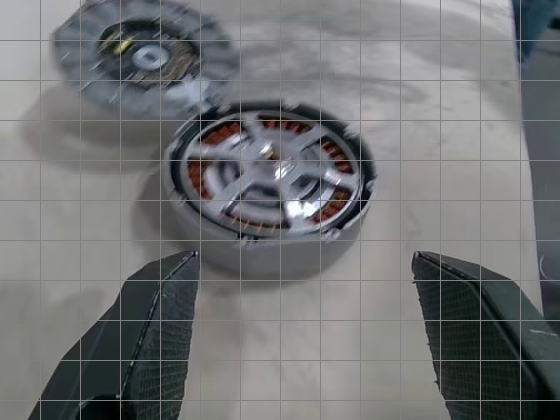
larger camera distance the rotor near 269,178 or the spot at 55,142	the spot at 55,142
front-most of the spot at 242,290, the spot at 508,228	the spot at 242,290
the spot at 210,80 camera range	20.9 centimetres
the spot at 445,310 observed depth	8.8 centimetres
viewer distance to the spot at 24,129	22.4 centimetres
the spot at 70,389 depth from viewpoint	5.9 centimetres
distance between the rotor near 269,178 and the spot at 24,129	13.9 centimetres
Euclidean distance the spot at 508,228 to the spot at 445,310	15.0 centimetres
